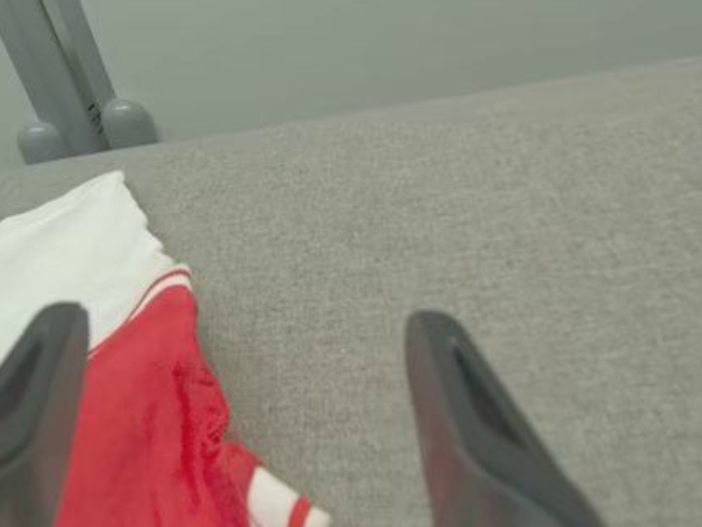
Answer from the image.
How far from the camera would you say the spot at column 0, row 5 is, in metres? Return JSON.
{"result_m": 0.579}
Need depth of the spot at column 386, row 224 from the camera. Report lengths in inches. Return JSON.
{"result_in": 10.1}
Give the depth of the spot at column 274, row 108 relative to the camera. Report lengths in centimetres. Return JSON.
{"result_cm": 64.8}
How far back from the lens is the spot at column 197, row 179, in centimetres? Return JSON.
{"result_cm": 30.5}
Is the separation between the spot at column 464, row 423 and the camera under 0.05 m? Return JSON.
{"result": false}
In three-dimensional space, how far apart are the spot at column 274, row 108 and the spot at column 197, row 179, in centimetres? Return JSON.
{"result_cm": 35.5}
